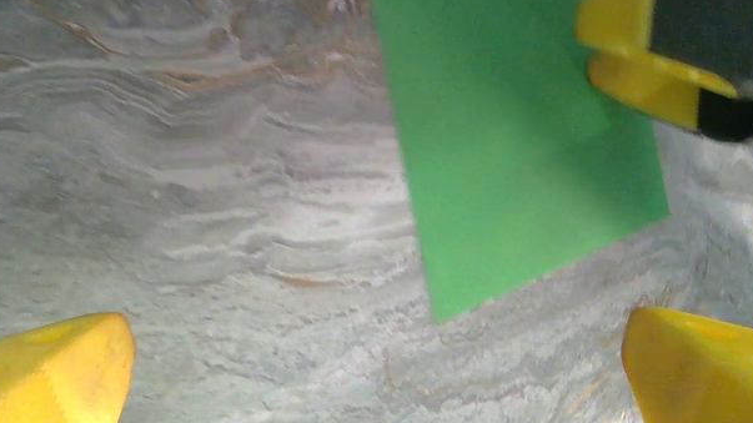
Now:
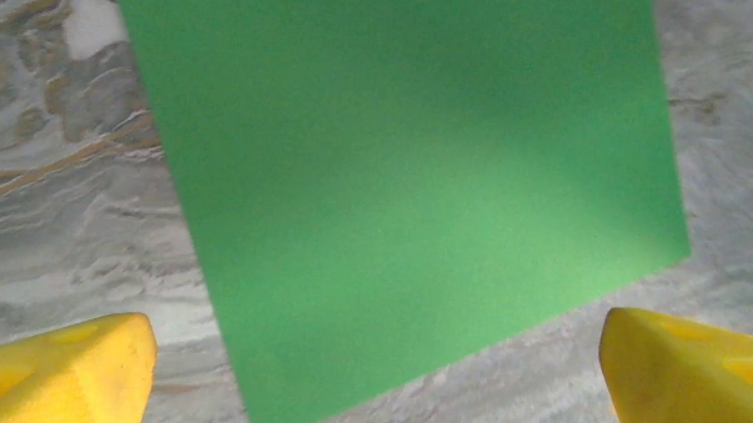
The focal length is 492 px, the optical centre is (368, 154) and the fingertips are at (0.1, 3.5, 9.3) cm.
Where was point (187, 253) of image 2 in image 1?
[320, 165]
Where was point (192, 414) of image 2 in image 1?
[315, 309]
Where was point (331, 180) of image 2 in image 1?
[431, 127]
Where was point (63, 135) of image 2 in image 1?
[239, 53]
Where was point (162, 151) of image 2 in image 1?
[307, 79]
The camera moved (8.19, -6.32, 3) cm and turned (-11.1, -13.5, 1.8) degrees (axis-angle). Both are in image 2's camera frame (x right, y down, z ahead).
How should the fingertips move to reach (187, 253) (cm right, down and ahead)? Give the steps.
In image 1: (320, 165)
Lens distortion: small
Corrected for the turn = (320, 165) rotated by (11.1, 13.5, -1.8) degrees = (436, 68)
Parallax in x = 436 - 187 = 249 px
Pixels from centre = 436 - 368 = 68 px
Depth = (focal length * move right - pixels from centre * move ahead) / parallax = (492 * 8.19 - 68 * 3) / 249 = (4029.48 - 204) / 249 = 3825.48 / 249 = 15.4 cm
Right of the camera = (x - centre x) * depth / focal length = (187 - 368) * 15.4 / 492 = -5.7 cm
Down from the camera = (y - centre y) * depth / focal length = (253 - 154) * 15.4 / 492 = 3.1 cm
From the fingertips = (right, down, depth) - fingertips = (-5.7, 3.1, 15.4) - (0.1, 3.5, 9.3) = (-5.8, -0.4, 6.1) cm
Would closing now pinch that exact spot? no
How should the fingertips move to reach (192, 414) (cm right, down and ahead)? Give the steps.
In image 1: (315, 309)
Lens distortion: small
Corrected for the turn = (315, 309) rotated by (11.1, 13.5, -1.8) degrees = (435, 209)
Parallax in x = 435 - 192 = 243 px
Pixels from centre = 435 - 368 = 67 px
Depth = (focal length * move right - pixels from centre * move ahead) / parallax = (492 * 8.19 - 67 * 3) / 243 = (4029.48 - 201) / 243 = 3828.48 / 243 = 15.8 cm
Right of the camera: about -5.7 cm
Down from the camera: about 8.5 cm
From the fingertips = (right, down, depth) - fingertips = (-5.7, 8.5, 15.8) - (0.1, 3.5, 9.3) = (-5.8, 5.0, 6.5) cm
Would closing now pinch that exact spot? no
